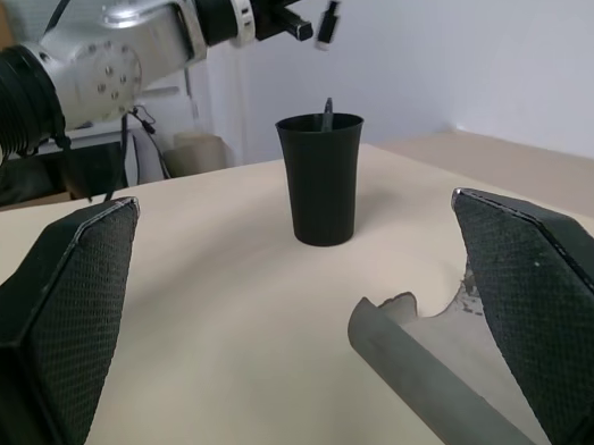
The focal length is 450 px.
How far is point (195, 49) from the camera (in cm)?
31.6
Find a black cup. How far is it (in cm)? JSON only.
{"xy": [320, 206], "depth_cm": 41.3}
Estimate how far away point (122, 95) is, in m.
0.294
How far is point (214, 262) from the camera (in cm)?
41.4
